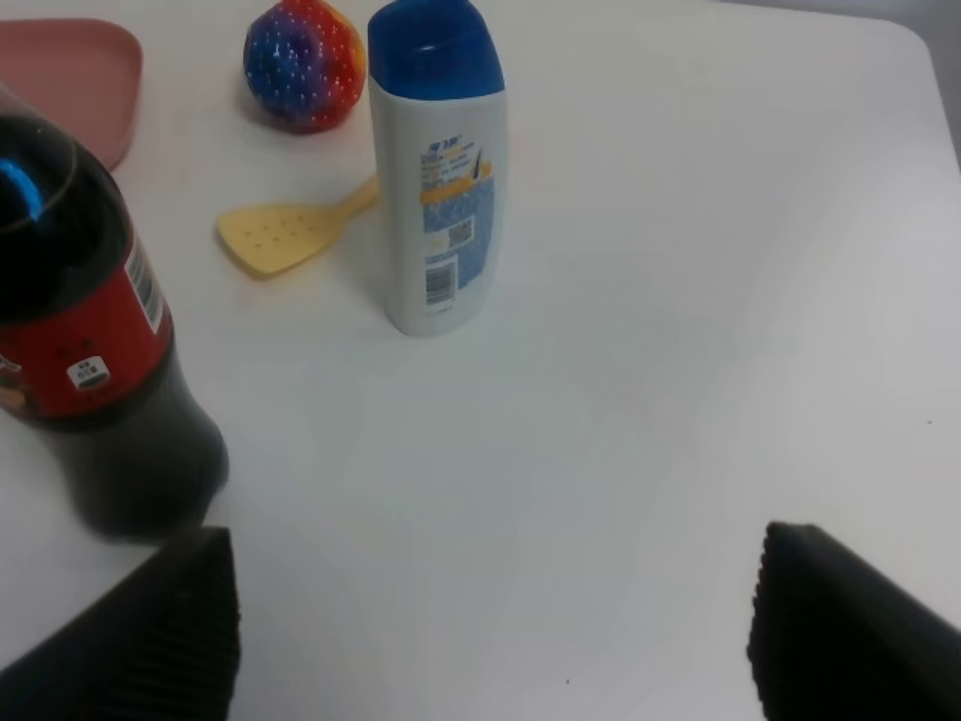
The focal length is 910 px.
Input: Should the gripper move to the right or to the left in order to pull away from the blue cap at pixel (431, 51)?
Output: right
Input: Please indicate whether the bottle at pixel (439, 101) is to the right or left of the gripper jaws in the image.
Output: left
